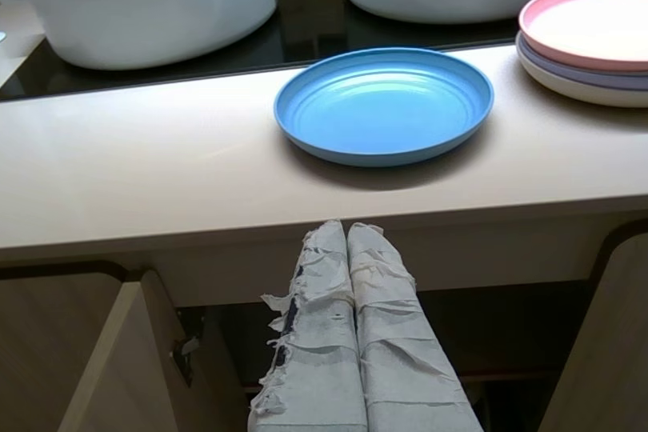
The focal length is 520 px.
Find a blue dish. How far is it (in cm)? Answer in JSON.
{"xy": [382, 108], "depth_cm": 50.0}
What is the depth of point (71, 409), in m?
0.35
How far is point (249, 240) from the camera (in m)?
0.42
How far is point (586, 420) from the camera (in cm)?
62.9
